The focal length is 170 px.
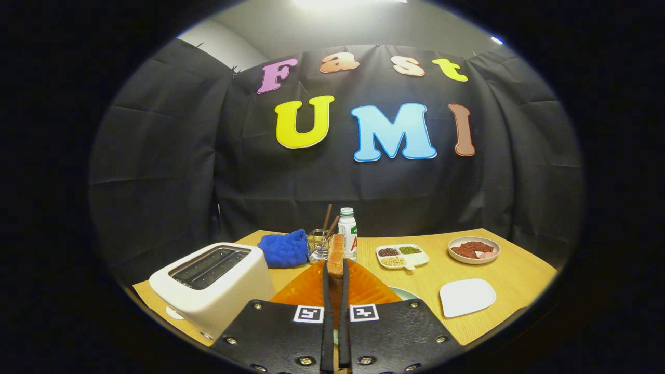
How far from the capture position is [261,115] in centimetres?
78.0

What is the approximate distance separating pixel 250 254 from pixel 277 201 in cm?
58.8

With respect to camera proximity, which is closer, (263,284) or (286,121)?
(263,284)

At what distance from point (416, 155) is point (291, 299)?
0.72m

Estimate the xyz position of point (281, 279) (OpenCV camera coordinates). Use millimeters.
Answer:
(-158, 278, 405)

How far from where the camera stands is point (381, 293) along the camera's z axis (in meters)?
0.08

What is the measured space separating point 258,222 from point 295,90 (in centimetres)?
85.5

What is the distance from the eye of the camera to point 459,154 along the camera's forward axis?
0.62m

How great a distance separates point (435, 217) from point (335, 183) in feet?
1.61

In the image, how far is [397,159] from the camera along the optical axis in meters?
0.67

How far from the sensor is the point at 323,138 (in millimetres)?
733

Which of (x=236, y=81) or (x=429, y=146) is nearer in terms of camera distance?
(x=429, y=146)

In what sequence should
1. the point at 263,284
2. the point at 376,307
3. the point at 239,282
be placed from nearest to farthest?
the point at 376,307, the point at 239,282, the point at 263,284

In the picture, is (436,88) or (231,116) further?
(231,116)

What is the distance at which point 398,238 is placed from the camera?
0.69 meters

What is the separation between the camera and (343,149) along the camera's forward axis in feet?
2.37

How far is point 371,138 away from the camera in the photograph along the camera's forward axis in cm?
68.3

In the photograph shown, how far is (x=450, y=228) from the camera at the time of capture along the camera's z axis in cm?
66.9

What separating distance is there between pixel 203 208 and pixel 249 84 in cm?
94.2

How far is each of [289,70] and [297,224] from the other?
40.92 inches

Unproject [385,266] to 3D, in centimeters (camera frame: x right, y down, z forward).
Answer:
(14.3, 25.0, 45.1)

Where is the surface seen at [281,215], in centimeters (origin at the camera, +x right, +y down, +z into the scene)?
(-27.7, 12.3, 81.2)

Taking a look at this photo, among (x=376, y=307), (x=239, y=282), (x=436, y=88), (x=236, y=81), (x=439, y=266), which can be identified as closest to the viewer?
(x=376, y=307)
